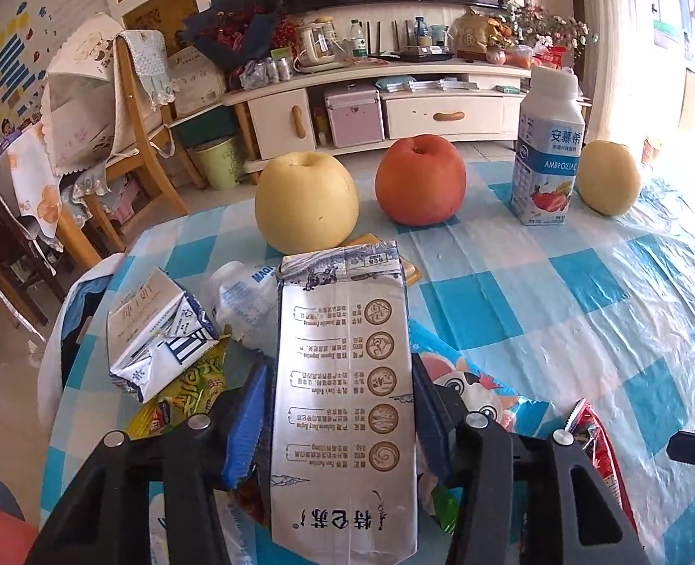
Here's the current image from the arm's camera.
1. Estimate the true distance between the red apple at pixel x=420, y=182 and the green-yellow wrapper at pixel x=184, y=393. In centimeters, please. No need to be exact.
20 cm
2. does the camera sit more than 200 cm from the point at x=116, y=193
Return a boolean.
false
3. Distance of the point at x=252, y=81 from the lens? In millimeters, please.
957 mm
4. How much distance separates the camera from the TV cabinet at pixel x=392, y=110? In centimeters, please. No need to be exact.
109 cm
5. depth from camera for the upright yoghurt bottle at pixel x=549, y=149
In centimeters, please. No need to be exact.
18 cm
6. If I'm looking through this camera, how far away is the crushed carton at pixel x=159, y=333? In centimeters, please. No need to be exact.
12 cm
